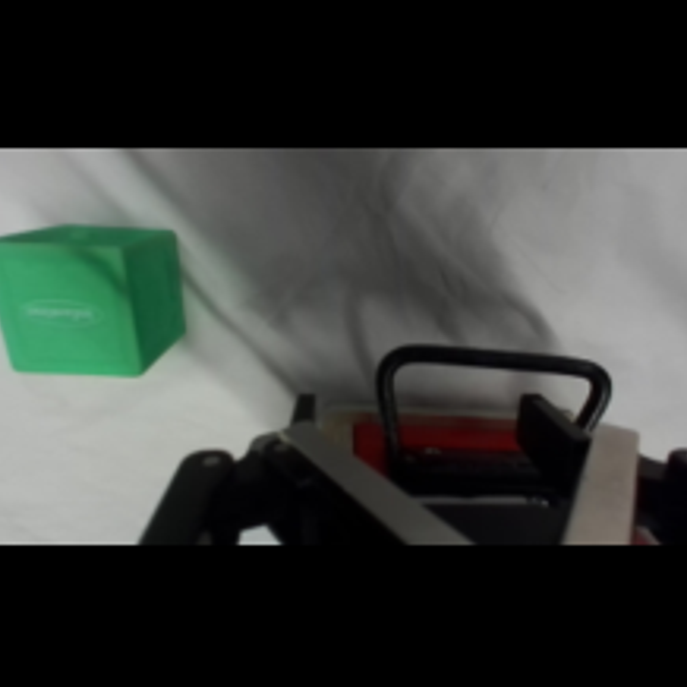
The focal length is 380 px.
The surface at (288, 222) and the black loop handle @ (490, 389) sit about 6 inches from each other.
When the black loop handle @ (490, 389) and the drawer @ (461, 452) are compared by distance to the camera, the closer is the drawer.
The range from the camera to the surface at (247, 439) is 9 inches.
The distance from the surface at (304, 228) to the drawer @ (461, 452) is 5 inches.
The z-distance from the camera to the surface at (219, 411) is 9 inches.
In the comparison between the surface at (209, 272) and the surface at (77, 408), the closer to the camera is the surface at (209, 272).
